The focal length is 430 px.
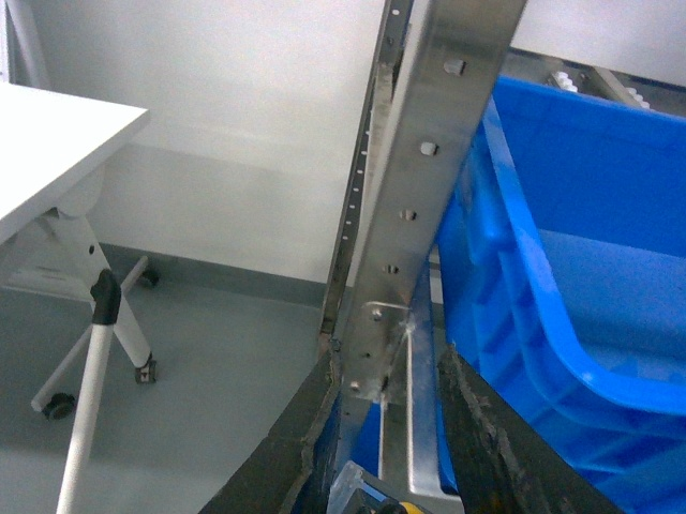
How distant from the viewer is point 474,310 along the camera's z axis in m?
0.298

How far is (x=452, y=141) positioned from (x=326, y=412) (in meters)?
0.225

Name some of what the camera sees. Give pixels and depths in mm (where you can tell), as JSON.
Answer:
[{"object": "steel rack post", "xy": [429, 182], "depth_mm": 284}, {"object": "blue box", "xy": [579, 269], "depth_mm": 482}, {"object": "yellow button", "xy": [411, 509]}]

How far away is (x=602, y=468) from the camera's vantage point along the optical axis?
23.0 centimetres

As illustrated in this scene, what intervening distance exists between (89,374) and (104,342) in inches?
2.41

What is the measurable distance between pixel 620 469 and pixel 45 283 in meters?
0.997

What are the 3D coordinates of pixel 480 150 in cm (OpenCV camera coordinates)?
(9.2, -8.5, 30.9)

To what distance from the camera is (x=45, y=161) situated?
56.1cm

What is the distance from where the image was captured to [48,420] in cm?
99.0

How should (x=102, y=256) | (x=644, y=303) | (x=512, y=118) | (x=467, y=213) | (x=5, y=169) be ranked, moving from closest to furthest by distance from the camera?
(x=467, y=213)
(x=512, y=118)
(x=644, y=303)
(x=5, y=169)
(x=102, y=256)

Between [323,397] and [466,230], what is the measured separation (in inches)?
9.30

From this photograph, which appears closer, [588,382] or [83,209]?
[588,382]

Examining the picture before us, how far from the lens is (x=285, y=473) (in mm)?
64

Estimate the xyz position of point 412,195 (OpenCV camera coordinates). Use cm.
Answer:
(4.0, -4.9, 29.1)

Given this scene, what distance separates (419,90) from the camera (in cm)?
24.4

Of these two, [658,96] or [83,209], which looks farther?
[658,96]

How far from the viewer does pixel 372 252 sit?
12.75 inches

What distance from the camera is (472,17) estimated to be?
0.218m
